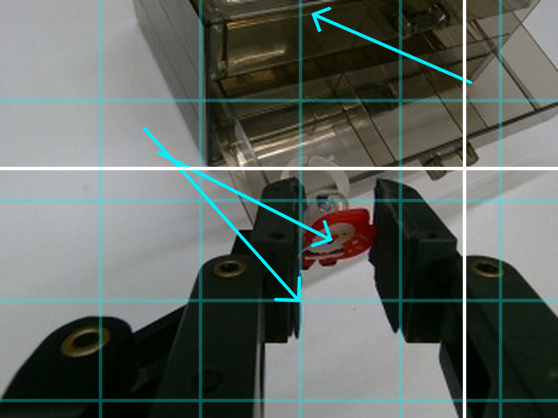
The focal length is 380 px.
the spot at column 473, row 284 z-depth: 2.6 inches
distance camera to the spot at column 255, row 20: 6.0 inches
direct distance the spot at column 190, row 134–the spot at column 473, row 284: 8.2 inches
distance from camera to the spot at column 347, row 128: 10.3 inches
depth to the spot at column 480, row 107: 11.6 inches
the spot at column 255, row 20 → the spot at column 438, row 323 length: 5.2 inches
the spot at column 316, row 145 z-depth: 9.9 inches
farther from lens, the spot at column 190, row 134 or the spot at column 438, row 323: the spot at column 190, row 134
